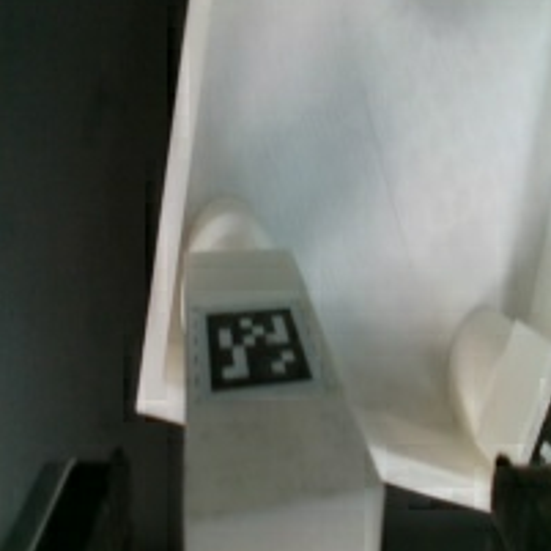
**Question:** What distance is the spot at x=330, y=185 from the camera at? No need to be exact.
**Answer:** 17 cm

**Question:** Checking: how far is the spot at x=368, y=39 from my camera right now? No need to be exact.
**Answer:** 17 cm

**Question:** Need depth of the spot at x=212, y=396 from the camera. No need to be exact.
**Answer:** 8 cm

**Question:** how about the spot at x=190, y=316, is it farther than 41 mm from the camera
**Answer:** Yes

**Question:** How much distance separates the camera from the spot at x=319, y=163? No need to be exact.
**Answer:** 17 cm

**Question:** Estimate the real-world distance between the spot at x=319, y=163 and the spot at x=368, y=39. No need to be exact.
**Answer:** 3 cm

